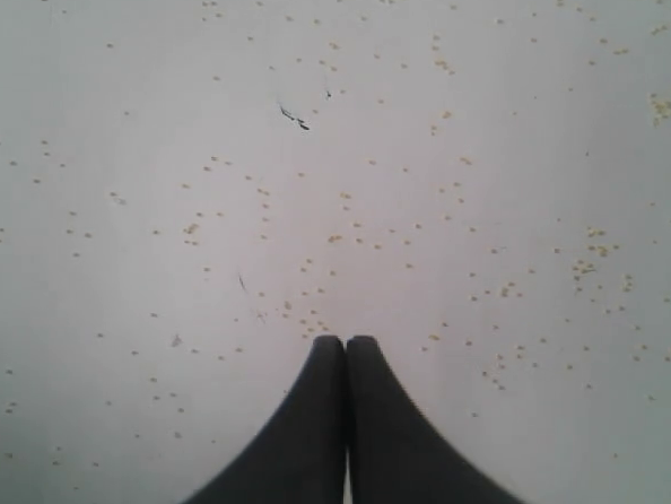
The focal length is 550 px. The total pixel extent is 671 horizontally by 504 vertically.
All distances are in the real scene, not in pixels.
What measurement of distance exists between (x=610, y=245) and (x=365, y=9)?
5.25 inches

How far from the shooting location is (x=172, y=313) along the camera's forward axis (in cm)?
23.0

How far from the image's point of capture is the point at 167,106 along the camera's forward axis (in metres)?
0.227

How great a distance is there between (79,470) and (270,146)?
0.154 metres

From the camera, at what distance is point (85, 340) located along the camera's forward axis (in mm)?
233

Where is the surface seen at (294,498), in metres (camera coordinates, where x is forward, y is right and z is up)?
(0.065, -0.005, -0.028)

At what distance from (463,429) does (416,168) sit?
10.4 centimetres

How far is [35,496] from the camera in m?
0.237

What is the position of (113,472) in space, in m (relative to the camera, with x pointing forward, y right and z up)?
(0.234, -0.091, -0.090)

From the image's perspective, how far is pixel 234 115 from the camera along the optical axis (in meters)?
0.225

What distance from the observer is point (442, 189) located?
22.0 cm

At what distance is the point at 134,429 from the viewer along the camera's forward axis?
23.2cm

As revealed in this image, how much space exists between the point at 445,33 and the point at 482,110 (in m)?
0.034

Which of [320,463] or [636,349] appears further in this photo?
[636,349]

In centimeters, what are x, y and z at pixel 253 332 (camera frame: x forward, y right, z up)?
(22.7, -3.3, -3.3)

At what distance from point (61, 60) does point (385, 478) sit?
0.746ft

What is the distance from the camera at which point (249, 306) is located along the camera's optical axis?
227 mm

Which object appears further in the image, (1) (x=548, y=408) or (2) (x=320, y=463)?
(1) (x=548, y=408)

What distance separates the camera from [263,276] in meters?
0.226

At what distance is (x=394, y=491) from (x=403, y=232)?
0.527ft
